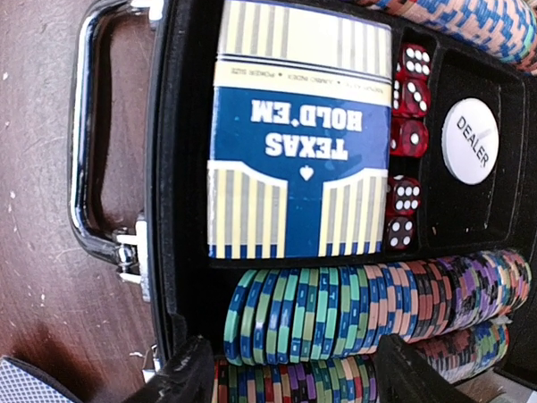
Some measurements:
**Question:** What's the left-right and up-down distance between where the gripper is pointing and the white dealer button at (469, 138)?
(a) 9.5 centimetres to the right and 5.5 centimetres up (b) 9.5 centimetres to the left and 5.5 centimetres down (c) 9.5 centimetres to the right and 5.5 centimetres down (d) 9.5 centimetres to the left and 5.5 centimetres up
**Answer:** a

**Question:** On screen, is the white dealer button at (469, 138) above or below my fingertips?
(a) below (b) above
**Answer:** b

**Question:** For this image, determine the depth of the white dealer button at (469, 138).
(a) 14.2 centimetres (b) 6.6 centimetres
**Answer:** a

